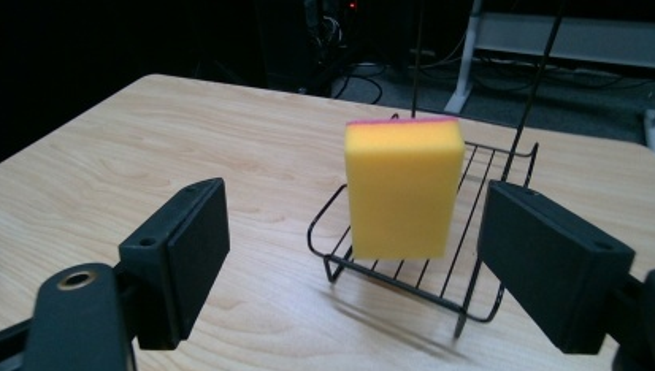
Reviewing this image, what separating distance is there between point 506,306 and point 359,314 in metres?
0.12

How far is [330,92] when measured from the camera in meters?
1.83

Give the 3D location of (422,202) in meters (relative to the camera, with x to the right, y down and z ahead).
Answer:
(0.061, 0.011, 0.223)

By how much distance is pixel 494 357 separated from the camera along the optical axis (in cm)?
24.3

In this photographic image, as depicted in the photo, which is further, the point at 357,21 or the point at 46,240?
the point at 357,21

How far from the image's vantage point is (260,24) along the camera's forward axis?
1636 millimetres

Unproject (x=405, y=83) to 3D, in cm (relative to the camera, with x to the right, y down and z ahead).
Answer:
(41.3, -54.4, 183.6)

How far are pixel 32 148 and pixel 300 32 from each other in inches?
50.72

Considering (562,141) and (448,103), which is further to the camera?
(448,103)

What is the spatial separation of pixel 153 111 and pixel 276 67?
1.30 metres

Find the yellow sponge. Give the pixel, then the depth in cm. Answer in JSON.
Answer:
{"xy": [402, 191], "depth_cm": 21.7}

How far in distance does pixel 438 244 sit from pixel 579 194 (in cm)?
19.6

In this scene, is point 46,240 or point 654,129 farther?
point 654,129

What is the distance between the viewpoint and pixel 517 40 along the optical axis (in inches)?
55.14

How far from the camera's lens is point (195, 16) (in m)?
1.41

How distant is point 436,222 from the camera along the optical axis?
0.771ft

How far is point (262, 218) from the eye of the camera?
14.39 inches

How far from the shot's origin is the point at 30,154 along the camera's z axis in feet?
1.67

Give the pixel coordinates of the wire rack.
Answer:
(497,302)
